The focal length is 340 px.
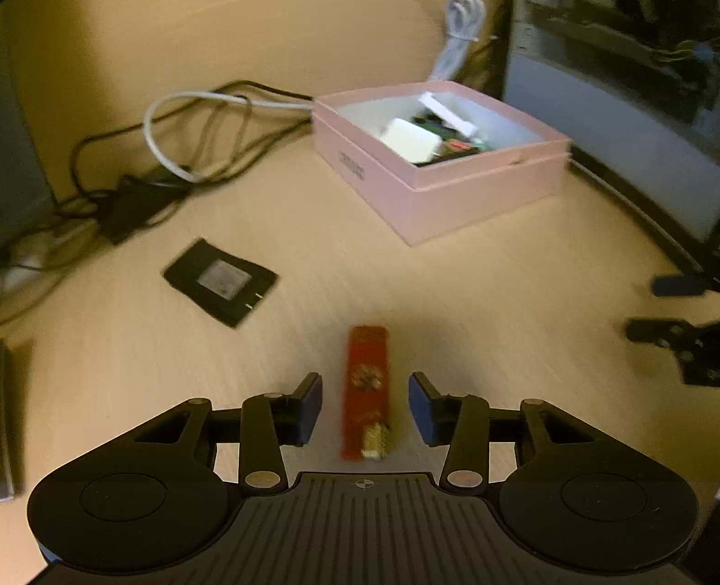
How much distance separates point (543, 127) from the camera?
0.955ft

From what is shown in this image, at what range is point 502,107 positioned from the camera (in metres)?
0.33

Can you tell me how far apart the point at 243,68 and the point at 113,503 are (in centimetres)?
40.4

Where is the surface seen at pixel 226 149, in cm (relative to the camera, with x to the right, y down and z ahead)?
(-16.2, -17.4, 37.0)

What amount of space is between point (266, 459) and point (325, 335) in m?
0.15

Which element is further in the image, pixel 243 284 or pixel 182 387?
pixel 243 284

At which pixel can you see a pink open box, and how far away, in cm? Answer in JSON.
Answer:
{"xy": [436, 196], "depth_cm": 23.7}

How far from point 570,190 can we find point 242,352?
0.37 meters

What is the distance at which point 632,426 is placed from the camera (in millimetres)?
159

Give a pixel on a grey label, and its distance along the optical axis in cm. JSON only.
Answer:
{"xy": [220, 281], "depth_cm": 22.8}

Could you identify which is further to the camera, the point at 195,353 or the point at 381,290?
the point at 381,290

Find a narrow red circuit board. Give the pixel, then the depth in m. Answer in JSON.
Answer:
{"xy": [367, 389], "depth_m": 0.179}

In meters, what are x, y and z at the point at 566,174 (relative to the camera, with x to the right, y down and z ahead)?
(0.253, -0.147, 0.352)

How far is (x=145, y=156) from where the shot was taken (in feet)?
1.05

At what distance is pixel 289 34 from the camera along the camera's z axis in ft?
1.00

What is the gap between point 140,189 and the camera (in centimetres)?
28.8

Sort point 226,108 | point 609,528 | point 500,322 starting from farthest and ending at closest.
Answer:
point 226,108
point 500,322
point 609,528

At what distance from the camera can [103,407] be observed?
0.18m

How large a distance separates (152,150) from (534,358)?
35.7 cm

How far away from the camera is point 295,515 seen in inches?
2.02
